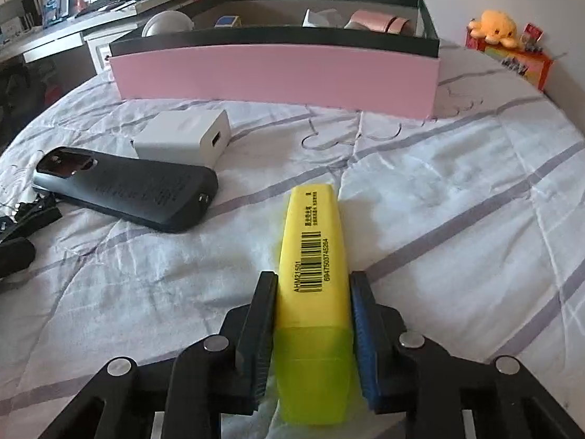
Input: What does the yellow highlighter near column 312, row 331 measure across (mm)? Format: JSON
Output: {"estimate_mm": 23}
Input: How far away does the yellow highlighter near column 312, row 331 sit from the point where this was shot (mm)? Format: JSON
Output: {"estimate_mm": 90}
